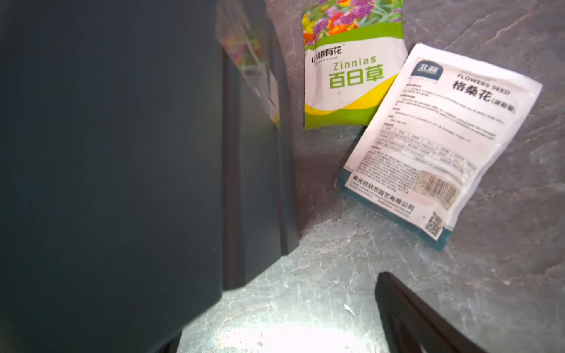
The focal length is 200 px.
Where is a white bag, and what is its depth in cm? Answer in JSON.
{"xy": [443, 137], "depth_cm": 18.3}
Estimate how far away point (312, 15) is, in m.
0.258
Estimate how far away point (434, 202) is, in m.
0.178
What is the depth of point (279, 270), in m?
0.211
